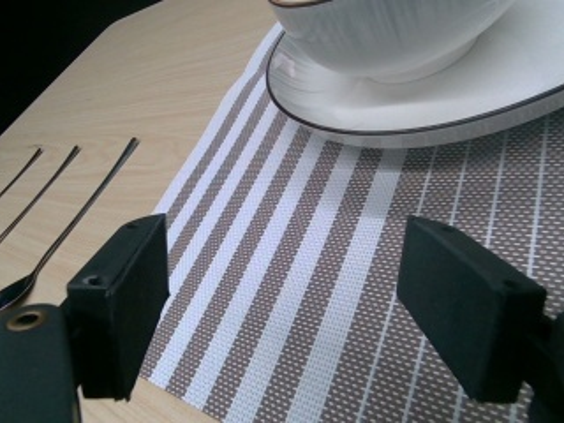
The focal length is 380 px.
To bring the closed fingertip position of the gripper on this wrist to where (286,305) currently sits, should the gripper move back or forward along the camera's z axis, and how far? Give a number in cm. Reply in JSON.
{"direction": "forward", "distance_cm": 4.7}

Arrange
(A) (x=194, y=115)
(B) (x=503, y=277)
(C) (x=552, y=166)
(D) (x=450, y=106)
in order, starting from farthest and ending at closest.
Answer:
1. (A) (x=194, y=115)
2. (D) (x=450, y=106)
3. (C) (x=552, y=166)
4. (B) (x=503, y=277)

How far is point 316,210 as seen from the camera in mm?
184

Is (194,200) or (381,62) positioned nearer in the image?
(381,62)

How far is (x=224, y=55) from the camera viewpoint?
13.91 inches

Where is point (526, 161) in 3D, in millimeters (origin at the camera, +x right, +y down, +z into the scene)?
(93, -19, 155)

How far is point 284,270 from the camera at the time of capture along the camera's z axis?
0.17 meters

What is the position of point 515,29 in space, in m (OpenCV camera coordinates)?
(0.110, -0.087, 0.192)

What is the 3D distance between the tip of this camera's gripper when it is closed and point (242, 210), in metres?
0.10

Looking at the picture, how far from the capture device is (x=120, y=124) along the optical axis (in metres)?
0.36

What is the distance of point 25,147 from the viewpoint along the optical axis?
474 millimetres

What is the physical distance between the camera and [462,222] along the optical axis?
0.15 m

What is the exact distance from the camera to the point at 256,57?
318 millimetres

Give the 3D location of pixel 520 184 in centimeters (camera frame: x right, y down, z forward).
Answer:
(8.8, -1.0, 15.0)

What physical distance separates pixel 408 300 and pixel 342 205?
0.09 meters

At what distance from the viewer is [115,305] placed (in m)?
0.07

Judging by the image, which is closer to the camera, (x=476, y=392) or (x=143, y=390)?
(x=476, y=392)

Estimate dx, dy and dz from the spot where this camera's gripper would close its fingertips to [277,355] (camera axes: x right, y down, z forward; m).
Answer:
(0.000, 0.049, 0.035)

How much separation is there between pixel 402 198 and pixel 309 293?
0.06 m

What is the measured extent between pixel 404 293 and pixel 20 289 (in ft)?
0.86

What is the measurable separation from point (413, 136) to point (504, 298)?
0.293ft

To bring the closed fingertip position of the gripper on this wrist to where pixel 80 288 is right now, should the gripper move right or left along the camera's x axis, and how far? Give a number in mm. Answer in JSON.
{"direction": "left", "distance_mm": 33}

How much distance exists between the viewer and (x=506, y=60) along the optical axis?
18.2cm

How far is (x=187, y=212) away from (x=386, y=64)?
134 mm

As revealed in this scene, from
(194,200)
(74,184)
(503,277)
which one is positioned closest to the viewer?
(503,277)

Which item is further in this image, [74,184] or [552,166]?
[74,184]

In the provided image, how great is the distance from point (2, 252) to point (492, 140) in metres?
0.36
